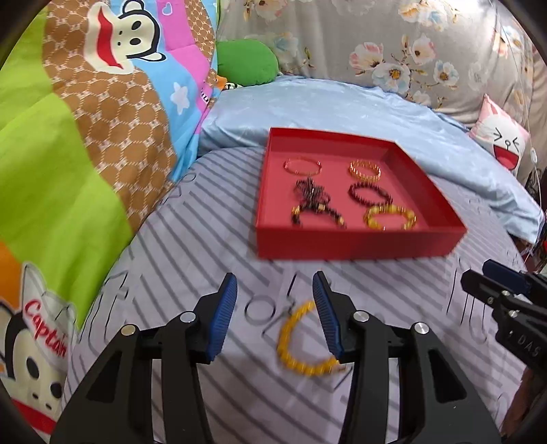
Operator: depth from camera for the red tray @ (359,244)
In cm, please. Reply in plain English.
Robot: The red tray @ (359,244) lies at roughly 18.1 cm from the camera.
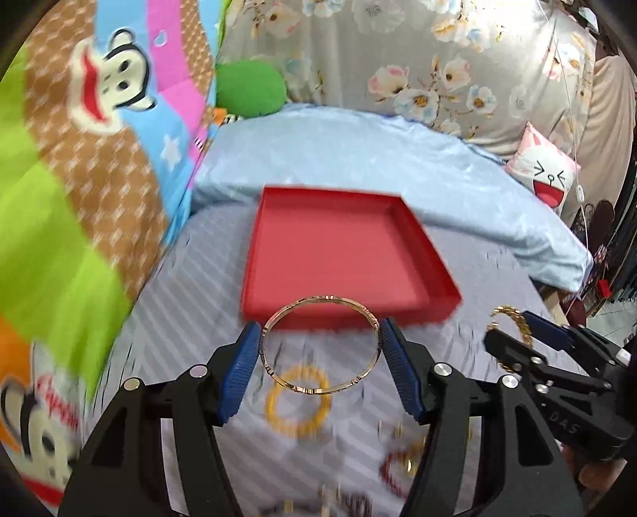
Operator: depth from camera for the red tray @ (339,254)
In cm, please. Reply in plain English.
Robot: The red tray @ (339,254) lies at roughly 35.3 cm from the camera.
